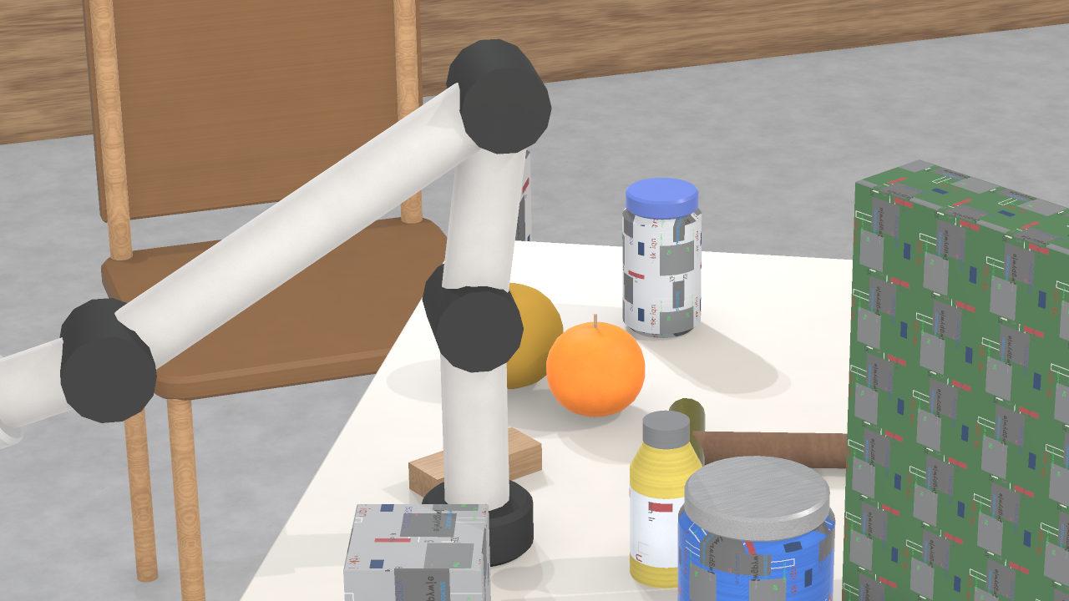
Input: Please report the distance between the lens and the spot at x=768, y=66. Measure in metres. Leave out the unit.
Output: 5.56
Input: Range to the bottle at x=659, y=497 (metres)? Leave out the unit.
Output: 1.69
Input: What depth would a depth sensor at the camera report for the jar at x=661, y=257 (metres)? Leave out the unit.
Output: 2.05
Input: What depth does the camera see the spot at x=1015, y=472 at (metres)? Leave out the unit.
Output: 1.54
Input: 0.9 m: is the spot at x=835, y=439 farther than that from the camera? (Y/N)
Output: Y
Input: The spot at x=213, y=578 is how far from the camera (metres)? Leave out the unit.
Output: 3.56
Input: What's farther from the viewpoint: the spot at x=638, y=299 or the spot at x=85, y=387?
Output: spot at x=638, y=299
